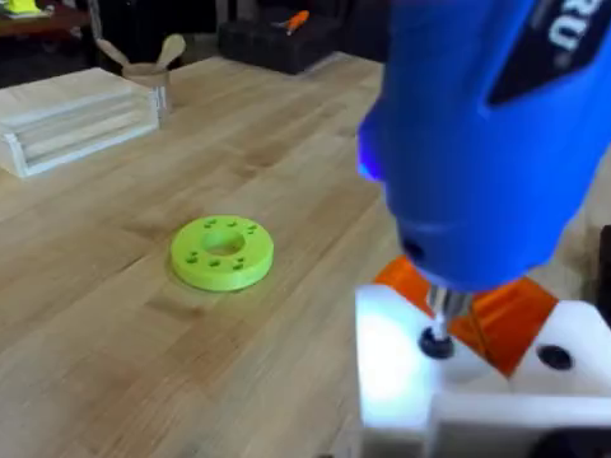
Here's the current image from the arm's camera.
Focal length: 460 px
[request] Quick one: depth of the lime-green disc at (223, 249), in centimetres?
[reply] The range from the camera to the lime-green disc at (223, 249) is 42.8 centimeters.
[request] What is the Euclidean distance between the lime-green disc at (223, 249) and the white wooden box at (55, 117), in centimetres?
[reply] In the real scene, the lime-green disc at (223, 249) and the white wooden box at (55, 117) are separated by 27.0 centimeters, point to point.
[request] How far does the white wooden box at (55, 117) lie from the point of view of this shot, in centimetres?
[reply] The white wooden box at (55, 117) sits 53.4 centimeters from the camera.
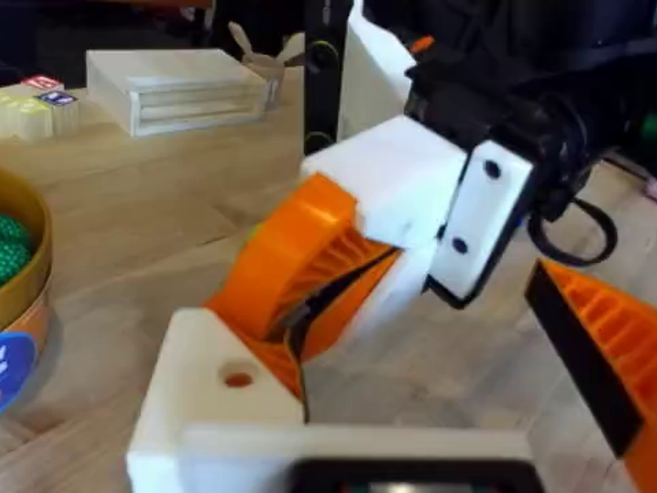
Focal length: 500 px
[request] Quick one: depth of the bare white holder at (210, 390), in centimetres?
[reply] The range from the camera to the bare white holder at (210, 390) is 10.8 centimeters.
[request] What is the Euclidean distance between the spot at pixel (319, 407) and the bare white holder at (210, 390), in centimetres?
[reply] In the real scene, the spot at pixel (319, 407) and the bare white holder at (210, 390) are separated by 23.5 centimeters, point to point.
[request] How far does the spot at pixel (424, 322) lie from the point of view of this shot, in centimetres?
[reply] The spot at pixel (424, 322) sits 42.5 centimeters from the camera.
